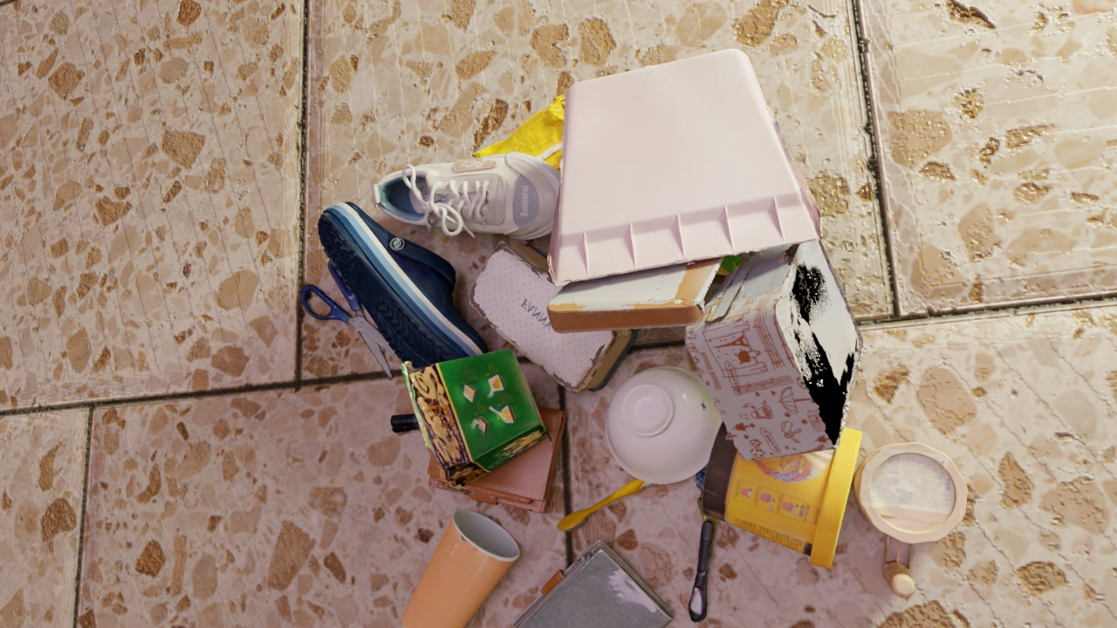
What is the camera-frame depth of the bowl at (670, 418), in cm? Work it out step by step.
Edges: (663, 366), (663, 484)
True size parallel to the image plane ≈ 11.3 cm
Size in the image = 484 - 366 = 118 px
Focal length ≈ 800 px
Depth = focal length · true size / size in the image = 800 · 11.3 / 118 = 76.6 cm
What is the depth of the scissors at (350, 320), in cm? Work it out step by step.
Edges: (328, 261), (394, 354)
True size parallel to the image plane ≈ 13.5 cm
Size in the image = √((394 - 328)² + (354 - 261)²) = 114 px
Depth = focal length · true size / size in the image = 800 · 13.5 / 114 = 94.7 cm
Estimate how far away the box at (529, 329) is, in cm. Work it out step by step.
Edges: (484, 266), (614, 373)
True size parallel to the image plane ≈ 17.4 cm
Size in the image = √((614 - 484)² + (373 - 266)²) = 168 px
Depth = focal length · true size / size in the image = 800 · 17.4 / 168 = 82.9 cm
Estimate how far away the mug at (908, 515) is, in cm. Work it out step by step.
Edges: (907, 442), (907, 598)
True size parallel to the image plane ≈ 13.0 cm
Size in the image = 598 - 442 = 156 px
Depth = focal length · true size / size in the image = 800 · 13.0 / 156 = 66.7 cm
